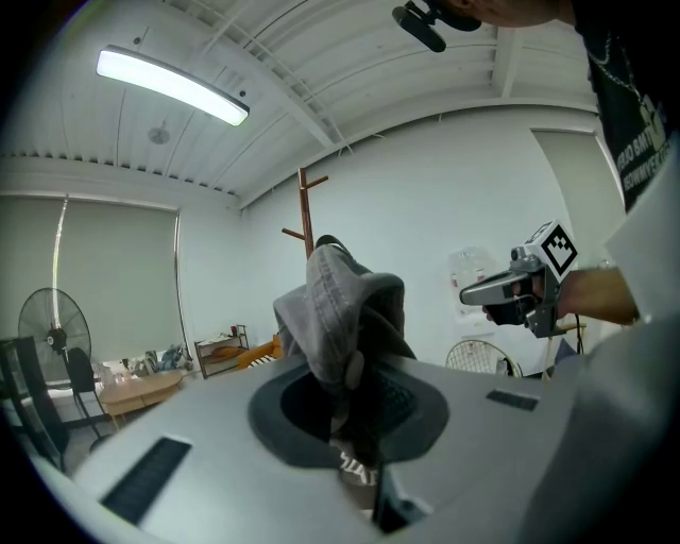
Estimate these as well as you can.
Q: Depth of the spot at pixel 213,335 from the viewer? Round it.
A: roughly 1.8 meters
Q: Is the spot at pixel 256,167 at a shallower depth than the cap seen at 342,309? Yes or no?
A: no
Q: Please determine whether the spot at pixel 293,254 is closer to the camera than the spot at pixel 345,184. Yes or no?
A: no
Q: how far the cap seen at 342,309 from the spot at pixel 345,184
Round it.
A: roughly 1.9 meters
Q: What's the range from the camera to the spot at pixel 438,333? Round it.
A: roughly 1.2 meters
